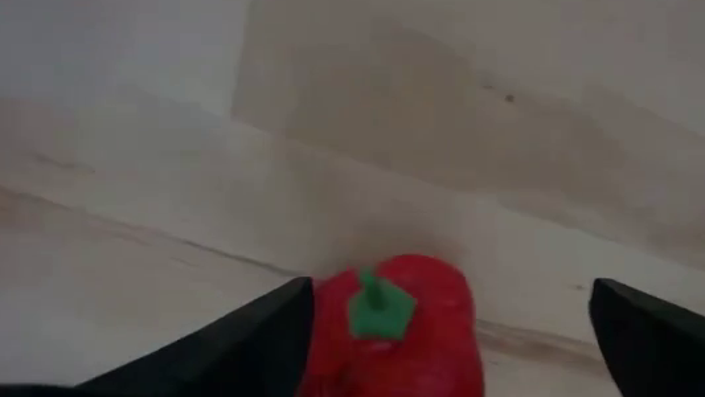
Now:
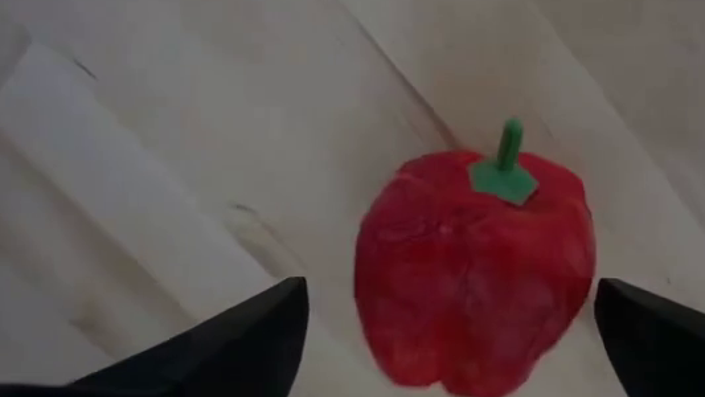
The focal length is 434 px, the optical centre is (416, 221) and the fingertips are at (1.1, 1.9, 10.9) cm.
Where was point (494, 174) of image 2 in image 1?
[370, 312]
